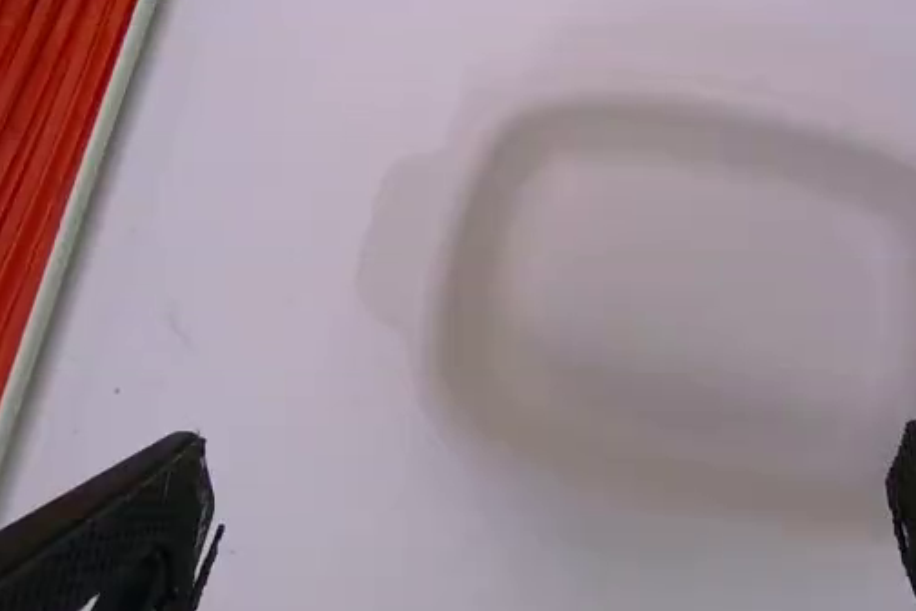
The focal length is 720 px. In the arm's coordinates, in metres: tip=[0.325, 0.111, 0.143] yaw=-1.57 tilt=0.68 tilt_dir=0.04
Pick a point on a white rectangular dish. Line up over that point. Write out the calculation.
White rectangular dish: pixel (702, 290)
Spot straight below the gripper: (575, 406)
Offset right in the picture ≈ 0.049 m
Offset up in the picture ≈ 0.043 m
Picture right, in the arm's axes = (cos(yaw), sin(yaw)) = (cos(-1.57), sin(-1.57)) = (0.001, -1.000)
Picture up, in the arm's axes = (-sin(yaw), cos(yaw)) = (1.000, 0.001)
Move = offset right × picture right + offset up × picture up = 0.049 × (0.001, -1.000) + 0.043 × (1.000, 0.001) = (0.043, -0.049) m
Target = tip + move = (0.325, 0.111) + (0.043, -0.049) = (0.368, 0.062) m
Distance to move = √(0.043² + (-0.049)²) = 0.065 m
Lined up to begin with (within 0.02 m)? 0.065 ≥ 0.02, so no
